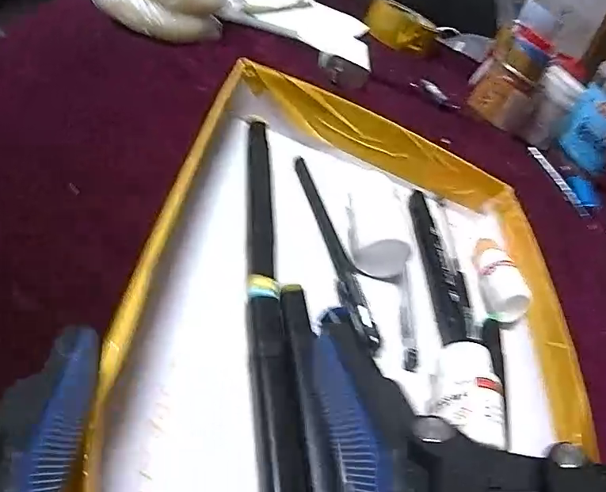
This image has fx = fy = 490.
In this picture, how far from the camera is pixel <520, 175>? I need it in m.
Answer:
About 0.548 m.
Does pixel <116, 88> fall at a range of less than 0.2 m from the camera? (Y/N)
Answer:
N.
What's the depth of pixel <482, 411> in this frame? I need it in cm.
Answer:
About 19.5 cm.
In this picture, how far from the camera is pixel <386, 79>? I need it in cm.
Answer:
About 54.1 cm.
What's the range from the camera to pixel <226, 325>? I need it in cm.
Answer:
About 20.4 cm.
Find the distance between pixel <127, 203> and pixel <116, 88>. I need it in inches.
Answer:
About 4.2 in.
